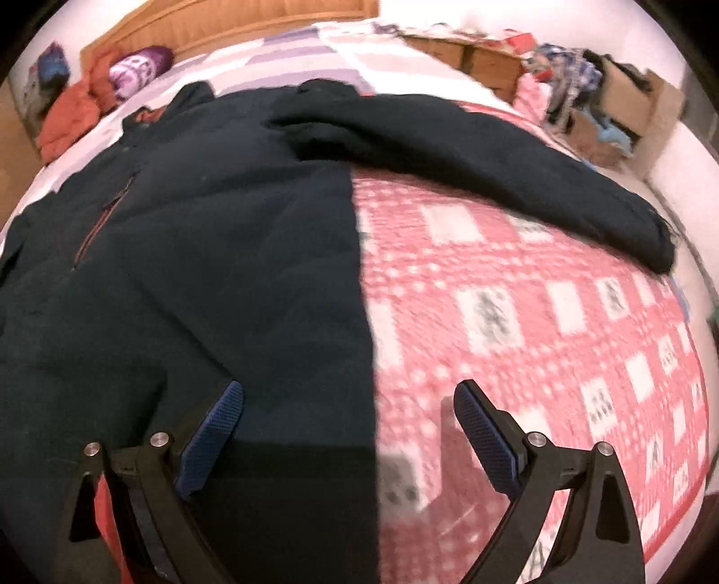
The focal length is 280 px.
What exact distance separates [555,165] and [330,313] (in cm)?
29.8

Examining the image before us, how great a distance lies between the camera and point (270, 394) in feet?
0.370

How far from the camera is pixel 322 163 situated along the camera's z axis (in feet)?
0.658

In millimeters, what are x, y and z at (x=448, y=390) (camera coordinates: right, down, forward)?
(48, 44, 127)

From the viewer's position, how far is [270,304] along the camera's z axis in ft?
0.437

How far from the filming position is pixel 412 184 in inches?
8.36

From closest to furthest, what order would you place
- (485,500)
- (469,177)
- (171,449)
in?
(171,449) < (485,500) < (469,177)

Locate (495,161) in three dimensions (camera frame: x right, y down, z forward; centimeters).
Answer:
(13.0, -12.8, 20.4)

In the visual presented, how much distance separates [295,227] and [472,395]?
0.132m

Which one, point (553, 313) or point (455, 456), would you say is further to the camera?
point (553, 313)

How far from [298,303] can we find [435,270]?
0.087 m

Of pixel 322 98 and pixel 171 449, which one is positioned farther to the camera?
pixel 322 98

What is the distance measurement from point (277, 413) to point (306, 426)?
14mm

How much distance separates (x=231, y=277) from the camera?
0.140m

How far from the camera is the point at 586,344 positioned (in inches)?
5.55

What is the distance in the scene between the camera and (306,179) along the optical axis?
0.189 metres

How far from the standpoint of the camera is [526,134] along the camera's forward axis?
248 mm

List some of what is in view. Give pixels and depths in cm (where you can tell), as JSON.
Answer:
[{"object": "red-and-white checked bedspread", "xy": [539, 337], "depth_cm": 14.3}, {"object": "jacket", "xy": [202, 251]}]
